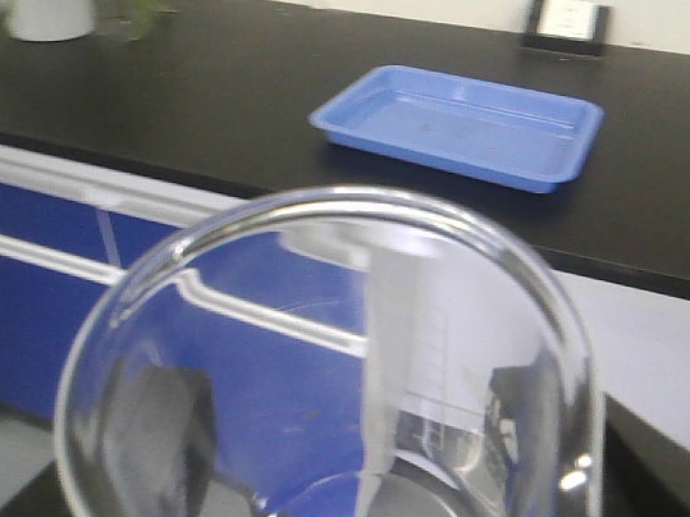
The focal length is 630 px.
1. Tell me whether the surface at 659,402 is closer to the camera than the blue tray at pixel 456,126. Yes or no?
Yes.
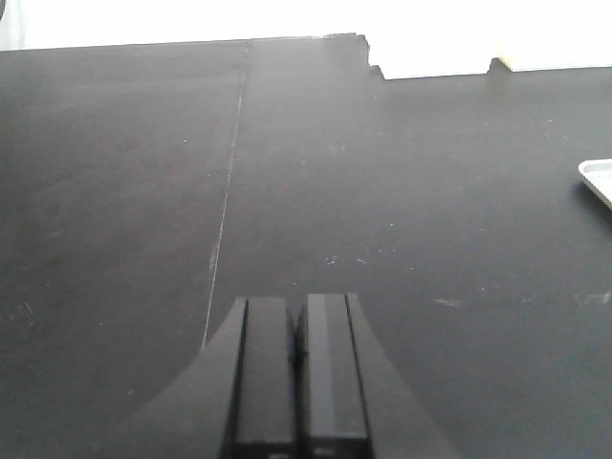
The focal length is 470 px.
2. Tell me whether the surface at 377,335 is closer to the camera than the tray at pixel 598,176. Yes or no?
Yes.
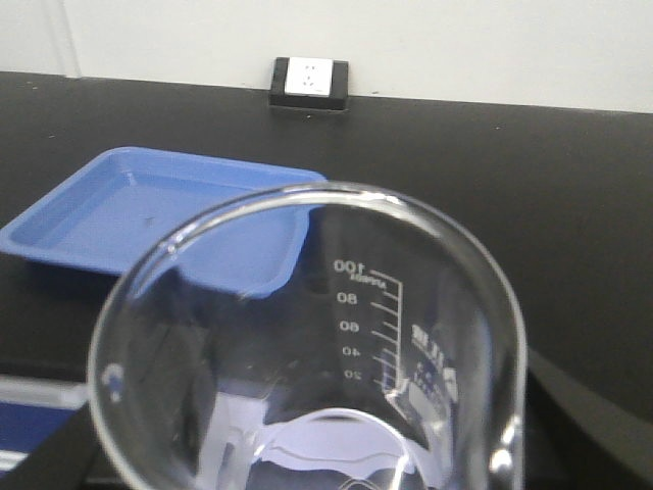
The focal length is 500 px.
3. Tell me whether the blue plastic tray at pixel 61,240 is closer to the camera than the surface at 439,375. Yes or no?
No.
